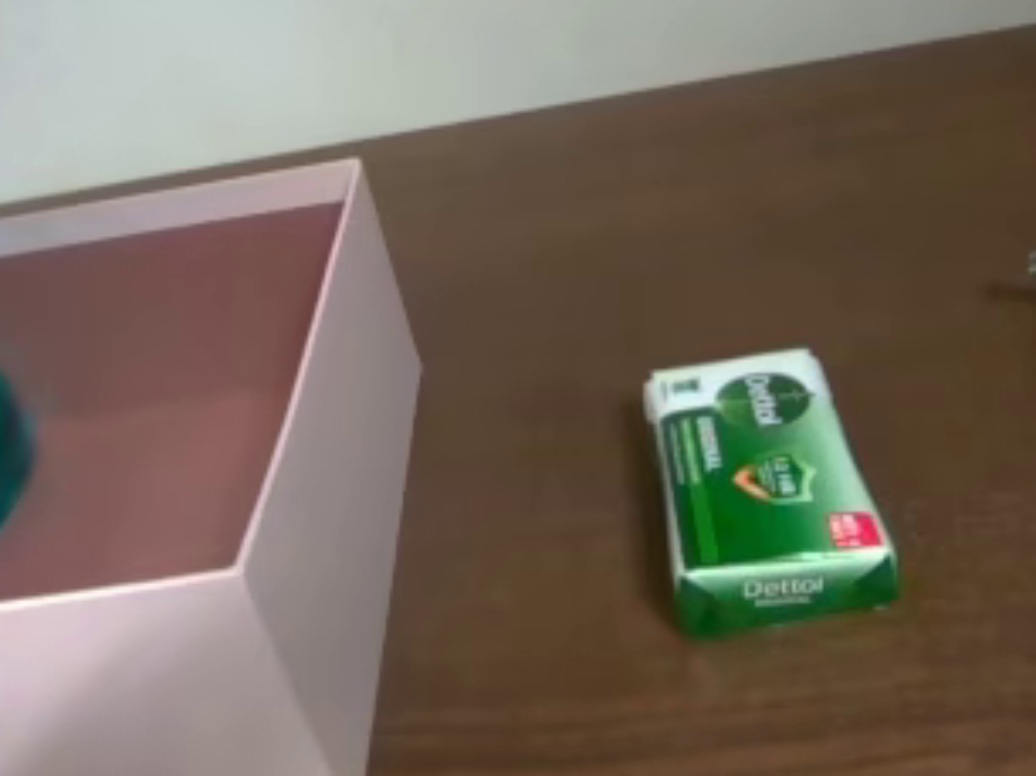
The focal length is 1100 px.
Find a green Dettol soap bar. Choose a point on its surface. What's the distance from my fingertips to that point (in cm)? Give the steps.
Where the fingertips would meet: at (499, 633), depth ≈ 9.5 cm
Green Dettol soap bar: at (777, 533), depth ≈ 28.9 cm
Forward = object depth - fingertip depth = 28.9 - 9.5 = 19.4 cm
Right of the fingertips ≈ 7.3 cm
Down from the fingertips ≈ 4.5 cm
Distance = sqrt(forward^2 + right^2 + down^2) = sqrt(19.4^2 + 7.3^2 + 4.5^2) = 21.2 cm
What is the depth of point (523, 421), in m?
0.391
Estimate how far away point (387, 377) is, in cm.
37.0
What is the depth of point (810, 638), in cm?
28.9
